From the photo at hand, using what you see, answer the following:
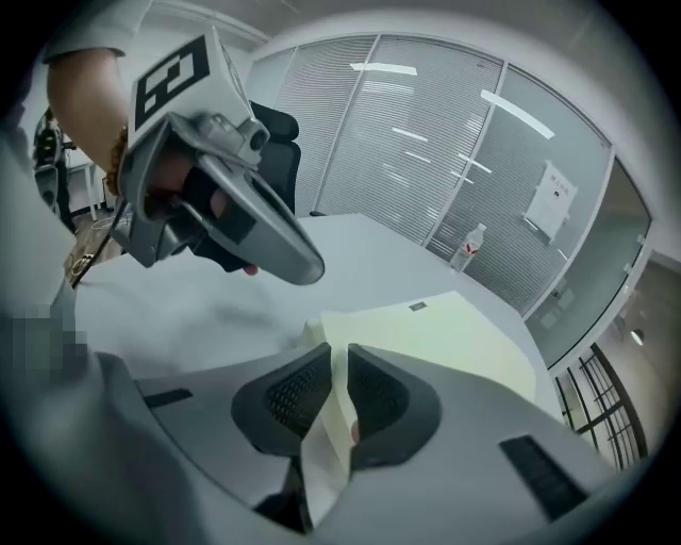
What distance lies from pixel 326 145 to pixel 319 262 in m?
1.610

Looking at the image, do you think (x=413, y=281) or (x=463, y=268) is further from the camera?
(x=463, y=268)

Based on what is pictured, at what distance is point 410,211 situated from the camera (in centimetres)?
114.3

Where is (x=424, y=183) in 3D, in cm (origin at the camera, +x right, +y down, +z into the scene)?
(59.5, -61.7, 102.0)

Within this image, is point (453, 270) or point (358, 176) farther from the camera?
point (358, 176)

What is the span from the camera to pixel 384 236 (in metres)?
0.634

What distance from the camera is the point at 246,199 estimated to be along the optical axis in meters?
0.078

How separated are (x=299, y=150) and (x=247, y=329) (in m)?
1.030

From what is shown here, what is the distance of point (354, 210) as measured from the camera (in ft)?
4.463

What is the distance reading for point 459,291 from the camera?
1.544 ft

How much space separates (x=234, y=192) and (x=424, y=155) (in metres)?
1.332

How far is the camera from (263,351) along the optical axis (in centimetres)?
16.5

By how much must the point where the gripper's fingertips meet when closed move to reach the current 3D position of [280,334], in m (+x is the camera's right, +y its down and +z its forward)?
(-0.072, 0.031, 0.082)

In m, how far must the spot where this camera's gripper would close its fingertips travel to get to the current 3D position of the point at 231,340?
0.139

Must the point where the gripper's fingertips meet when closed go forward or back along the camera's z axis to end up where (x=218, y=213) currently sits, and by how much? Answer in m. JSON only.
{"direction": "back", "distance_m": 0.030}

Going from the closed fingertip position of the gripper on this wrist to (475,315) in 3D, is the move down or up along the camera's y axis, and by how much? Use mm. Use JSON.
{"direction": "down", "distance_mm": 27}

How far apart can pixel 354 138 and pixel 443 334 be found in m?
1.511

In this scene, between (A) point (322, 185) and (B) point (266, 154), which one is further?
(A) point (322, 185)

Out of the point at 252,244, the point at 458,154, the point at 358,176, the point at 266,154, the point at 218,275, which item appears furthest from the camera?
the point at 358,176

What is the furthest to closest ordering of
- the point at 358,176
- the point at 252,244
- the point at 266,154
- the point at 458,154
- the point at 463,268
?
1. the point at 358,176
2. the point at 458,154
3. the point at 266,154
4. the point at 463,268
5. the point at 252,244

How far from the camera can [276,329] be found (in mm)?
192

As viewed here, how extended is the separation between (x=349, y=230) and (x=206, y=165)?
1.648 feet

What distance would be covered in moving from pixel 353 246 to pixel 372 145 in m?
1.137

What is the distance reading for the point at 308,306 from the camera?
0.239 metres

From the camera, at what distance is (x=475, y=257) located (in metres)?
1.002

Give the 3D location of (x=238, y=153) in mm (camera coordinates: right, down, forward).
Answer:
(-80, -88, 96)

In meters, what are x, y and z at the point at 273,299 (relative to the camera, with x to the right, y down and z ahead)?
(-0.102, 0.047, 0.227)
